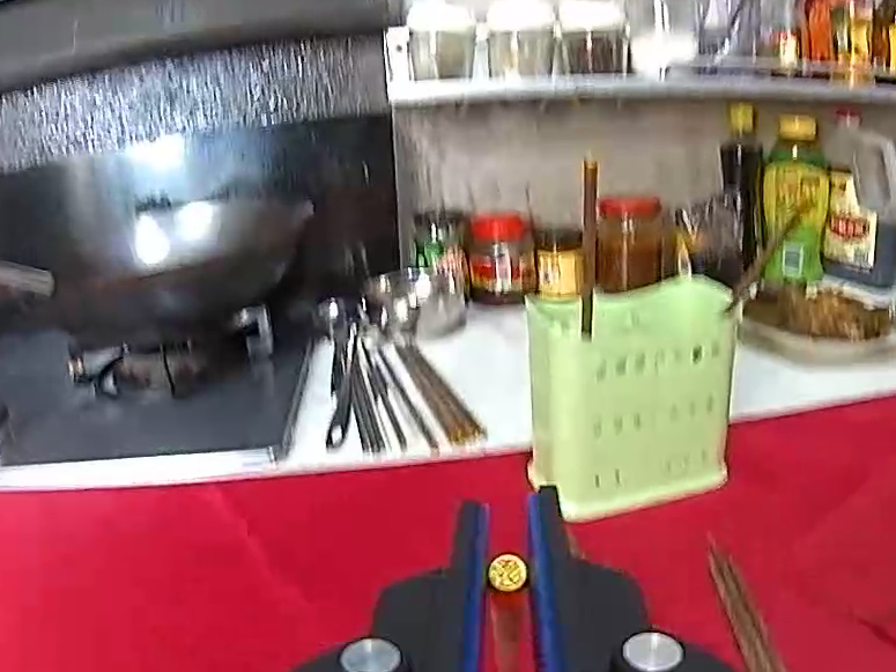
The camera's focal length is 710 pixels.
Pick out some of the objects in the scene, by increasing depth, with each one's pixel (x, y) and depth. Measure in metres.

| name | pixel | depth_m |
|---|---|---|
| light green plastic basket | [635, 414] | 0.467 |
| stainless steel bowl | [422, 303] | 0.823 |
| glass jar | [438, 240] | 0.891 |
| glass jar | [501, 251] | 0.896 |
| glass jar | [635, 241] | 0.906 |
| green sauce bottle | [795, 179] | 0.924 |
| glass jar | [558, 250] | 0.925 |
| dark glass bottle | [742, 157] | 0.927 |

